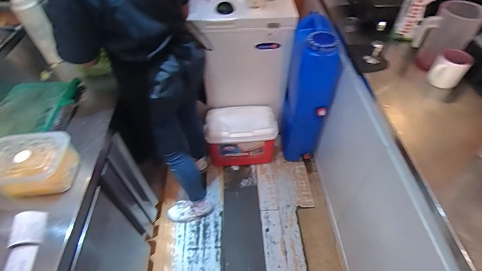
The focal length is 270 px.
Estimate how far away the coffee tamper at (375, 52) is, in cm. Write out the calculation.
Endpoints: (376, 40), (371, 63)
Physical size: about 8.9 cm
Apparent size = sqrt((376 - 371)^2 + (63 - 40)^2) = 24 px
Depth = focal length * physical size / apparent size = 270 * 8.9 / 24 = 100.1 cm
